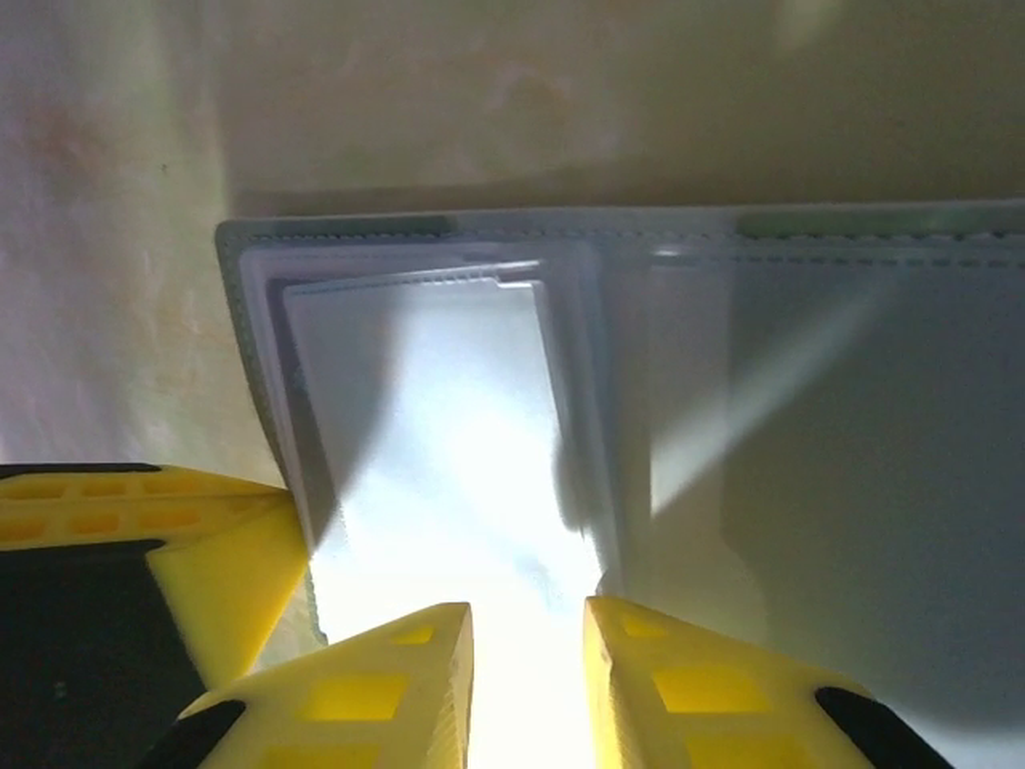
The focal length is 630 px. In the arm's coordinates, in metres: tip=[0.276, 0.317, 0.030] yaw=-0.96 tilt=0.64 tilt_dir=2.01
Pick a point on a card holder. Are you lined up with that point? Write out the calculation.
Card holder: pixel (833, 417)
Where the gripper would land if it went straight down: (579, 580)
Gap right in the image ~ 0.034 m
Gap up in the image ~ 0.036 m
Image right, in the arm's axes = (cos(yaw), sin(yaw)) = (cos(-0.96), sin(-0.96)) = (0.574, -0.819)
Image up, in the arm's axes = (-sin(yaw), cos(yaw)) = (0.819, 0.574)
Move = gap right * image right + gap up * image up = 0.034 * (0.574, -0.819) + 0.036 * (0.819, 0.574) = (0.049, -0.007) m
New position = tip + move = (0.276, 0.317) + (0.049, -0.007) = (0.325, 0.310) m
Length of the move = sqrt(0.049**2 + (-0.007)**2) = 0.049 m
Lined up (within 0.02 m)? 0.049 >= 0.02, so no
